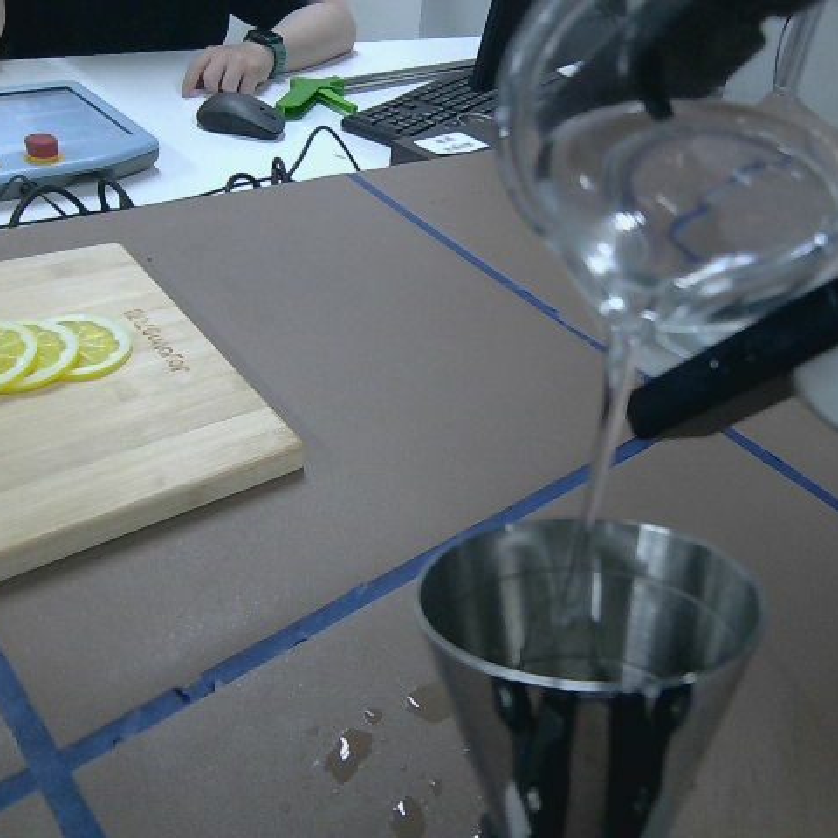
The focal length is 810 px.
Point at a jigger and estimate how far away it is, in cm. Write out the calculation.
Pixel: (587, 732)
Endpoints: (442, 678), (739, 678)
Size in the image = 739 − 442 = 297 px
Real size ≈ 5.1 cm
Distance = focal length × real size / size in the image = 810 × 5.1 / 297 = 13.9 cm
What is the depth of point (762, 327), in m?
0.114
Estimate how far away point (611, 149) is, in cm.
12.3
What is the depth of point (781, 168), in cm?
11.4
